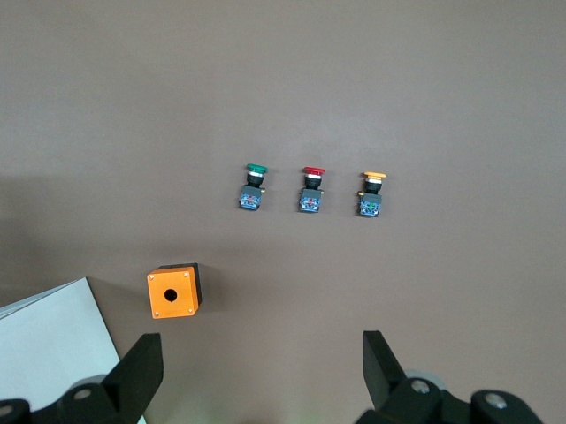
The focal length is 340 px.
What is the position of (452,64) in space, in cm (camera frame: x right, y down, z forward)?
(30.0, -26.8, 60.8)

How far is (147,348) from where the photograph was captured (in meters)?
0.134

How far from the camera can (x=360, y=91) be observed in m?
0.611

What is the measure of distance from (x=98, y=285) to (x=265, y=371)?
0.357 m

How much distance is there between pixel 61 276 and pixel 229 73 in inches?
19.22

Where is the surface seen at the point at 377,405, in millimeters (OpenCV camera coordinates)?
(36, 76, 134)

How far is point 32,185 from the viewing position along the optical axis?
2.031ft

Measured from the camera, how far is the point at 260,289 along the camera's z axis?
2.112 feet

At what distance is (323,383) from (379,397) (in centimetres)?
60.3

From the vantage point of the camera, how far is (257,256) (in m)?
0.638

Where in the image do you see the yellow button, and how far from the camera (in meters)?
(371, 194), 0.605 meters

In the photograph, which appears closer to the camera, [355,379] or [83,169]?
[83,169]

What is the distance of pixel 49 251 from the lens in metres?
0.630

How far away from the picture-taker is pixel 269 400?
26.23 inches

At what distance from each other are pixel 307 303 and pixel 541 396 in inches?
19.85

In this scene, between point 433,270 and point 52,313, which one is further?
point 433,270

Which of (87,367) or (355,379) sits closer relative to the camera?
(87,367)

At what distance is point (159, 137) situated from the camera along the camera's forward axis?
0.615 m
